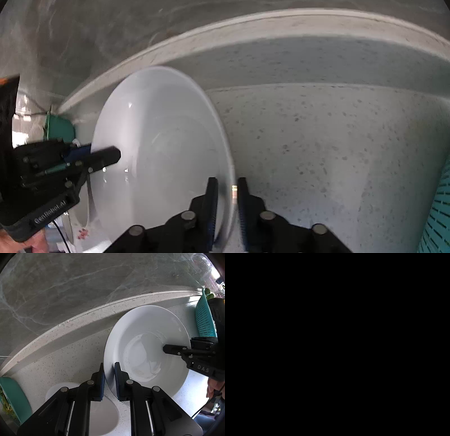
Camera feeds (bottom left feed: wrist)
dist the speckled worktop at (59, 365) to the point at (155, 377) - 20 cm
direct distance the point at (114, 417)–the point at (142, 341) - 17 cm
deeper of the point at (91, 389) and the speckled worktop at (59, 365) - the speckled worktop at (59, 365)
the point at (91, 389) → the point at (135, 349) length - 11 cm
the point at (155, 377) camera depth - 15 cm
camera-to-point at (114, 417) distance - 14 cm
the point at (142, 341) depth estimate - 15 cm
